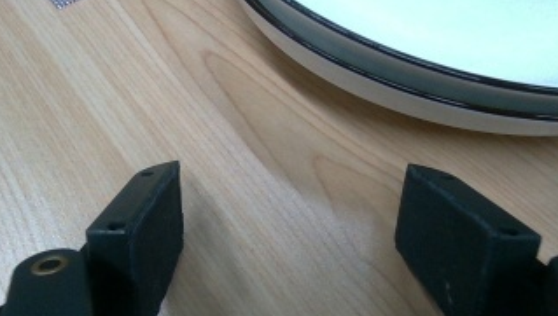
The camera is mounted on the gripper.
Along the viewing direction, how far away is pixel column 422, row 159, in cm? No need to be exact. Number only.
12
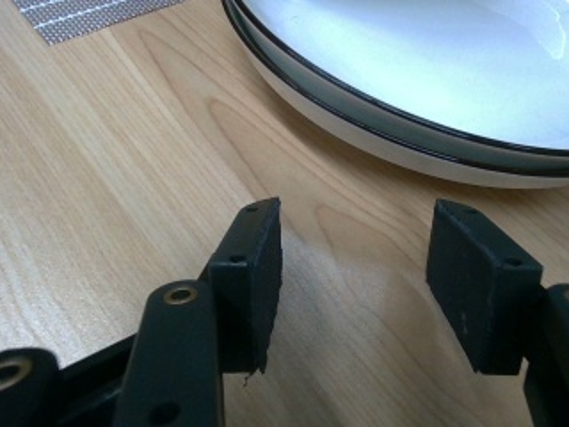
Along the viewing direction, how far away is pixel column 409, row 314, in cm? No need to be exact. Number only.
11
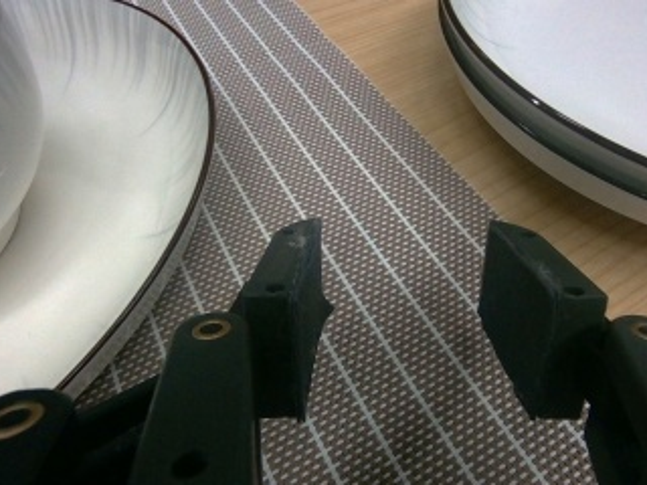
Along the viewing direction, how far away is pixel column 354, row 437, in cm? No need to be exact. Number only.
10
